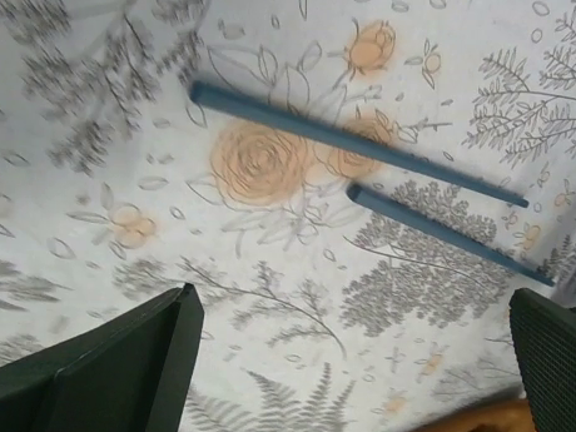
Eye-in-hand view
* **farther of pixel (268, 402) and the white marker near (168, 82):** not found
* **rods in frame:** yes
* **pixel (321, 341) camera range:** 26.5 centimeters
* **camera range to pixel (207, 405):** 25.4 centimeters
